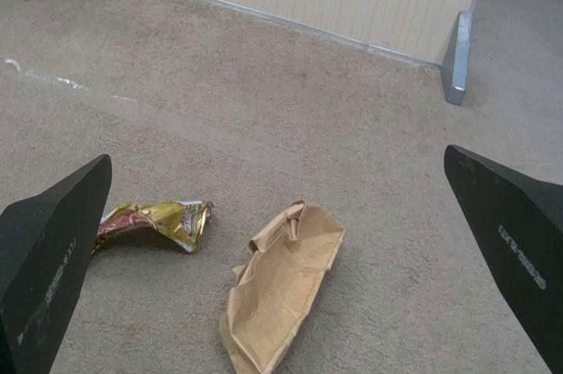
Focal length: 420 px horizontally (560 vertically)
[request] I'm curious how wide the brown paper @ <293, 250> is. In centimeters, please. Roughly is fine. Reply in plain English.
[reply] The estimated width of the brown paper @ <293, 250> is 8 cm.
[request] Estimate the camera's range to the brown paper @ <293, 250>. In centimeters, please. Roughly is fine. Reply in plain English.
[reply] From where the picture was taken, the brown paper @ <293, 250> is about 50 cm away.
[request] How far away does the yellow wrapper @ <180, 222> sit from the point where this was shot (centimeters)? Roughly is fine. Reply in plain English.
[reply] The camera is separated from the yellow wrapper @ <180, 222> by 49 cm.
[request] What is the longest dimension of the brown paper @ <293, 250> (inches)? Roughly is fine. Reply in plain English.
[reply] In the real world, the longest dimension of the brown paper @ <293, 250> is about 7 in.
